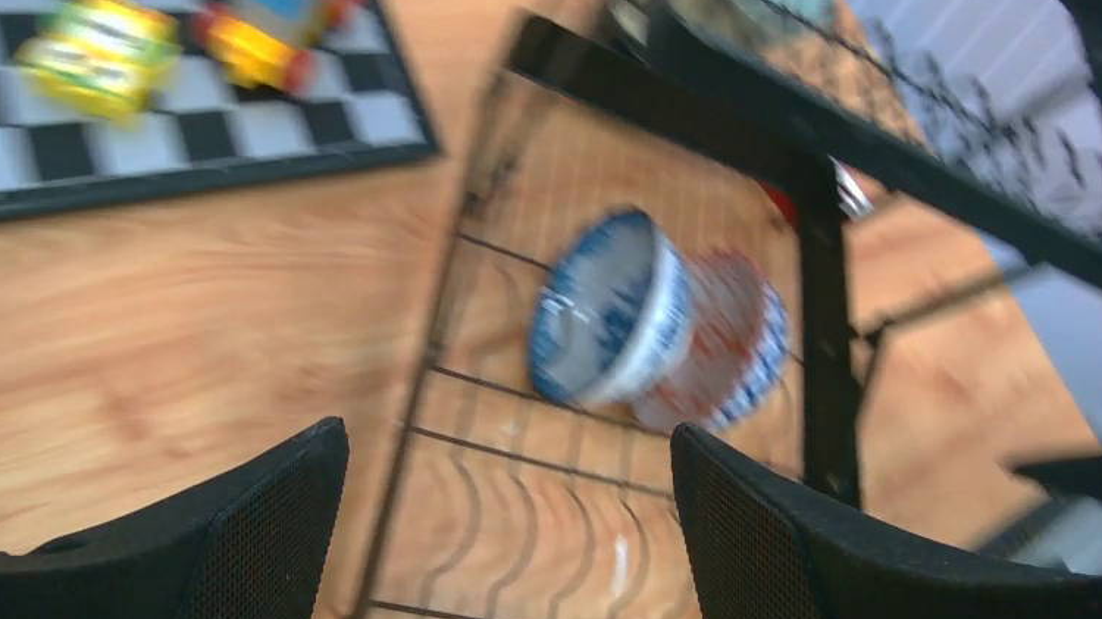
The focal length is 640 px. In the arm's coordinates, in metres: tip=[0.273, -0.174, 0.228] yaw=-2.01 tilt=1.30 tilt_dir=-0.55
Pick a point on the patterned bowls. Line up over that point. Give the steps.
Patterned bowls: at (606, 306)
Going straight down, the gripper lands at: (362, 535)
Error right in the picture: about 0.133 m
Error up in the picture: about 0.147 m
Picture right, in the arm's axes = (cos(yaw), sin(yaw)) = (cos(-2.01), sin(-2.01)) = (-0.425, -0.905)
Picture up, in the arm's axes = (-sin(yaw), cos(yaw)) = (0.905, -0.425)
Move = error right * picture right + error up * picture up = 0.133 * (-0.425, -0.905) + 0.147 * (0.905, -0.425) = (0.077, -0.183) m
Goal = tip + move = (0.273, -0.174) + (0.077, -0.183) = (0.350, -0.357) m
Distance to move = sqrt(0.077^2 + (-0.183)^2) = 0.199 m
Lined up before the move (within 0.02 m)? 0.199 >= 0.02, so no
